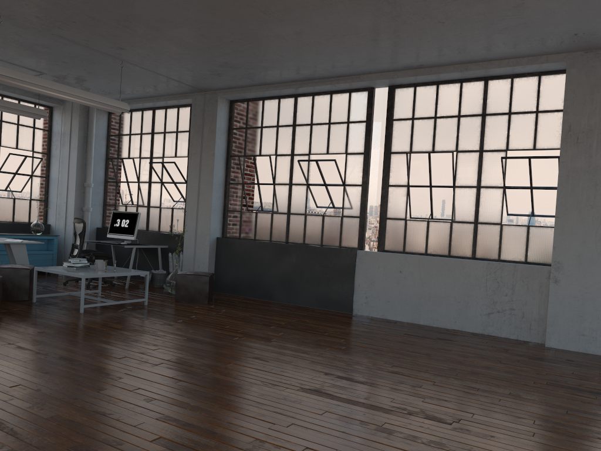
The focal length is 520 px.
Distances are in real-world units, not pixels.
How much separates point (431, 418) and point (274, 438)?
42.3 inches

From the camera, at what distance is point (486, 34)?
536 cm

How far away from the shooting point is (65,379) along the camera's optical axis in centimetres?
361

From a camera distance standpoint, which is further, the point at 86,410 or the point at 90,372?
the point at 90,372

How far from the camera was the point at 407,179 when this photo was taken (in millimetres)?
7016

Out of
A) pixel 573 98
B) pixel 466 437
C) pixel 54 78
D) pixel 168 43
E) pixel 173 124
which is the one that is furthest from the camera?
pixel 173 124

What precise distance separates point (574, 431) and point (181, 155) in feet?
24.8

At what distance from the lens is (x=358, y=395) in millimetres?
3674

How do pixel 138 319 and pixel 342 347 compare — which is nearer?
pixel 342 347

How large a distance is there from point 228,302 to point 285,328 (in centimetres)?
189

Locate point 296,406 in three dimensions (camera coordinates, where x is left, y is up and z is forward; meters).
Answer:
(0.03, -1.08, 3.37)

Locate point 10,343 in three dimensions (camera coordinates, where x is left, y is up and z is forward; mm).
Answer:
(2505, -891, 4491)

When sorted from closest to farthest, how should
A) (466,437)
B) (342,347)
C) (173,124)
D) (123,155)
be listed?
(466,437), (342,347), (173,124), (123,155)

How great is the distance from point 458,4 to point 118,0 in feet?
10.6

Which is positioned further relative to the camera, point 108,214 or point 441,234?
point 108,214

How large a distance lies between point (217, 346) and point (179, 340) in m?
0.40

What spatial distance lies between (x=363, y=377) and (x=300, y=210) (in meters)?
4.09

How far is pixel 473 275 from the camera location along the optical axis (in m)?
6.41

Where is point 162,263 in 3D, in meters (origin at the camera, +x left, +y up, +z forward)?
(2.44, -0.42, 9.17)

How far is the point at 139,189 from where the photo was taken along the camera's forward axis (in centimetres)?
974

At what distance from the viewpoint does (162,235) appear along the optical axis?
9.19 m

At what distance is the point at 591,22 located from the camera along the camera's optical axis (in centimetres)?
492

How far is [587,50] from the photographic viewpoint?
5634mm
